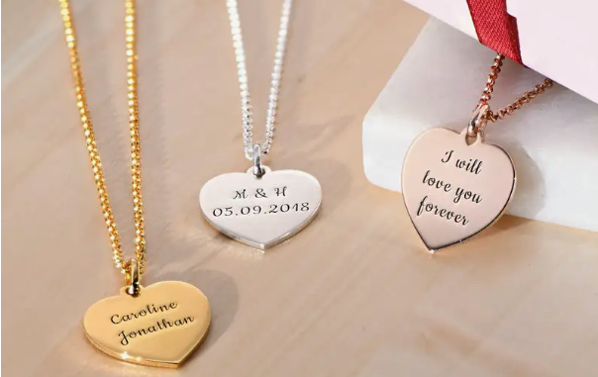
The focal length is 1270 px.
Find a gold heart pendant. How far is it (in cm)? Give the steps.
Location: (150, 324)
Endpoints: (85, 331), (210, 317)
Size in pixels = √((210 - 85)² + (331 - 317)²) = 126 px
Actual size ≈ 1.9 cm
Depth = focal length × actual size / size in pixels = 1270 × 1.9 / 126 = 19.2 cm
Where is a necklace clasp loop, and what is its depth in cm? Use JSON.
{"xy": [133, 277], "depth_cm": 20.2}
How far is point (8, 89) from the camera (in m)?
0.238
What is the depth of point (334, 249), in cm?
20.8
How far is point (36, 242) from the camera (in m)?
0.211
